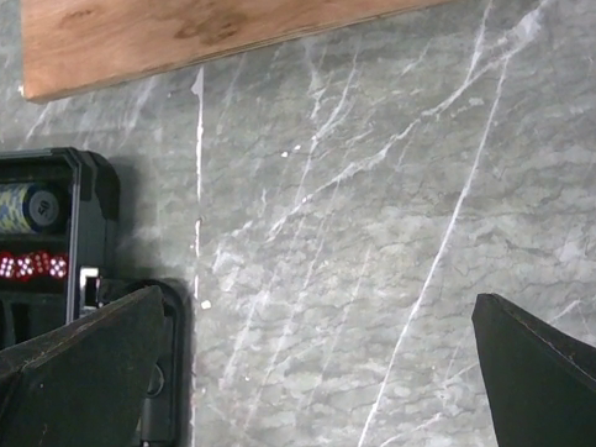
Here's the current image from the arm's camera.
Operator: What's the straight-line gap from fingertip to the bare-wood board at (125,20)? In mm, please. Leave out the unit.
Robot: 358
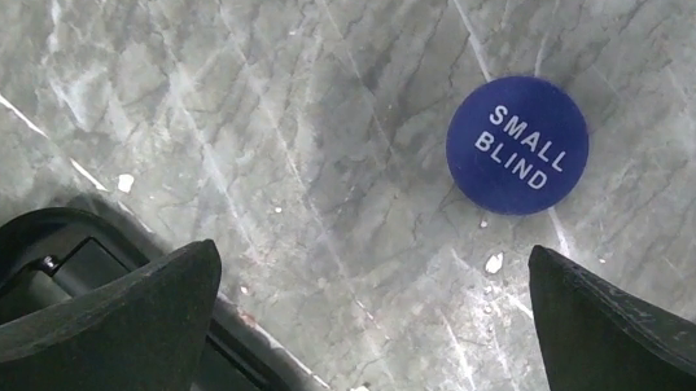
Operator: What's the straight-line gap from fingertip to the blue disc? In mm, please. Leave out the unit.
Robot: 72
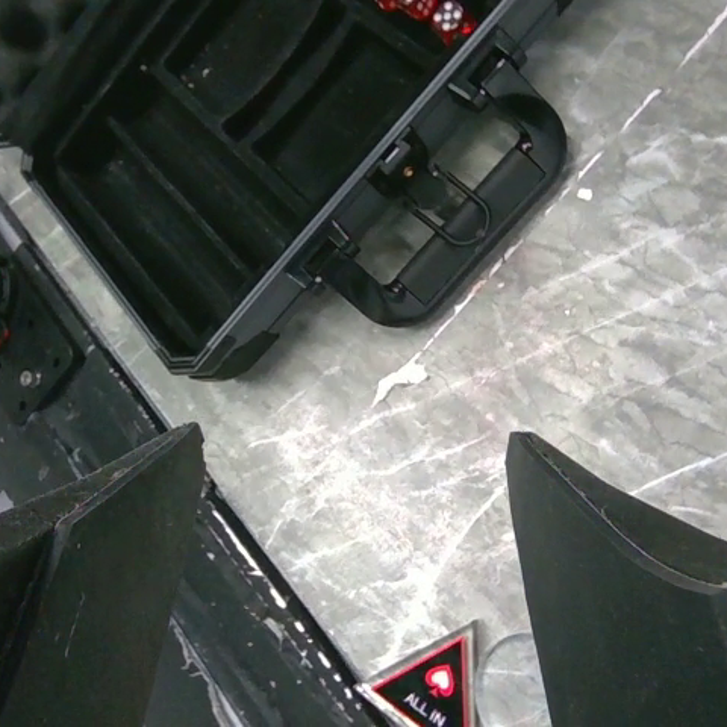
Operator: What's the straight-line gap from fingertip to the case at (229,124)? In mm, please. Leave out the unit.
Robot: 310
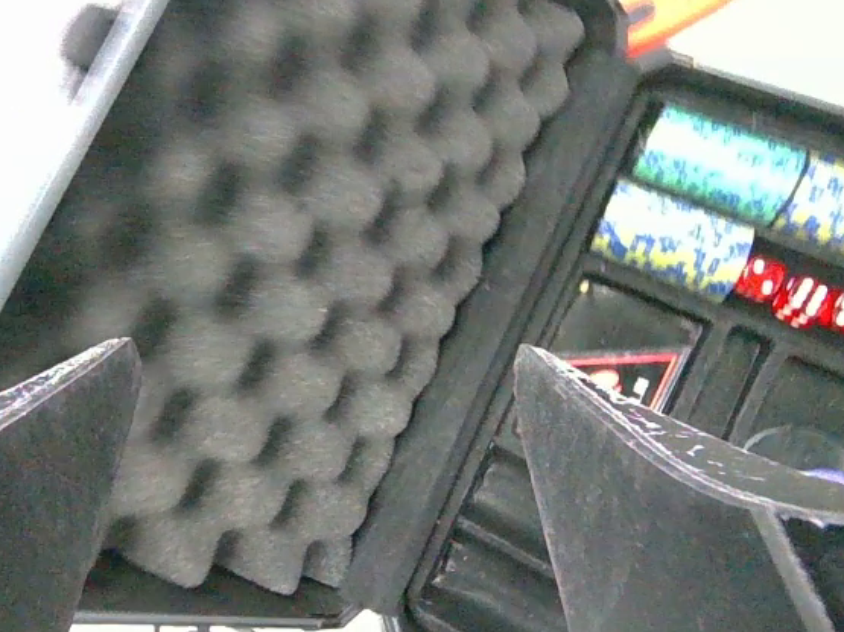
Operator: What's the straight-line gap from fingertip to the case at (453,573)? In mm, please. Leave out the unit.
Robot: 240
